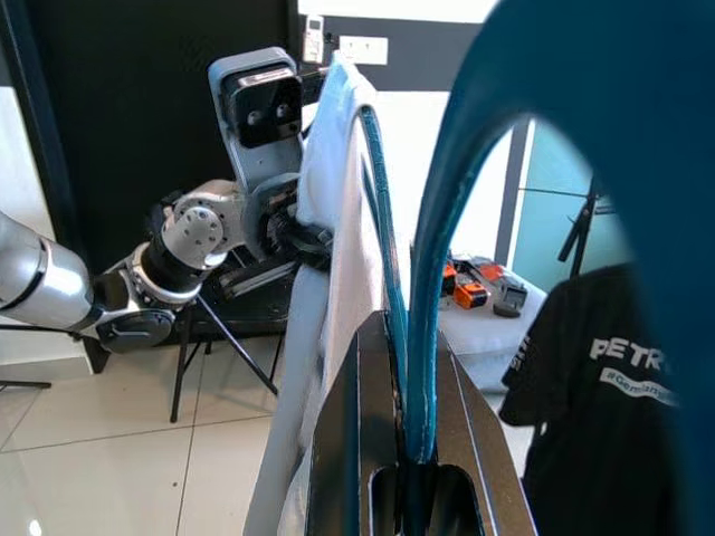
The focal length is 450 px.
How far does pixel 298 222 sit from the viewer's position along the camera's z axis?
258mm

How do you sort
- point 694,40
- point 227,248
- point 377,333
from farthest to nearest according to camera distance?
point 227,248 → point 377,333 → point 694,40

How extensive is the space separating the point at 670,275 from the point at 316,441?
0.174 ft

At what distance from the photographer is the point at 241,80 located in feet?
0.825

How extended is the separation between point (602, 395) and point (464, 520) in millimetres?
762

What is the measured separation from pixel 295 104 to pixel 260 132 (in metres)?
0.027

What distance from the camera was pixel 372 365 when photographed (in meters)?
0.080

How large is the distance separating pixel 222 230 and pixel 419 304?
30.3 cm

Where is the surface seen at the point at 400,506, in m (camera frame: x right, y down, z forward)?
(0.006, 0.036, 0.067)

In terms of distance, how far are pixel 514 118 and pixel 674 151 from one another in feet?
0.058

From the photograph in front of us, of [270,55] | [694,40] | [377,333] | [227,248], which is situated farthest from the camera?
[227,248]

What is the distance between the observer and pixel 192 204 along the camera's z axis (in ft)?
1.108

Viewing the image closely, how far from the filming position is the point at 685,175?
4.9 cm

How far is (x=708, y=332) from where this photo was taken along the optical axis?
0.050m

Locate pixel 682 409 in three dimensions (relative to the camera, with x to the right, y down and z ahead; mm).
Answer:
(38, 17, 53)

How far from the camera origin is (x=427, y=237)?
61 millimetres

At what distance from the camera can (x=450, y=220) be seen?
0.204 feet

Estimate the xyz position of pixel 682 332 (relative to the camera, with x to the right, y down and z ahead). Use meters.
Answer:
(0.037, 0.008, 0.051)

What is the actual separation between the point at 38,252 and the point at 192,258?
104mm

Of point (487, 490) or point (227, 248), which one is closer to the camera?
point (487, 490)

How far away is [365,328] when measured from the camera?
0.092m

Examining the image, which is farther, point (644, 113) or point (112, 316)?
point (112, 316)
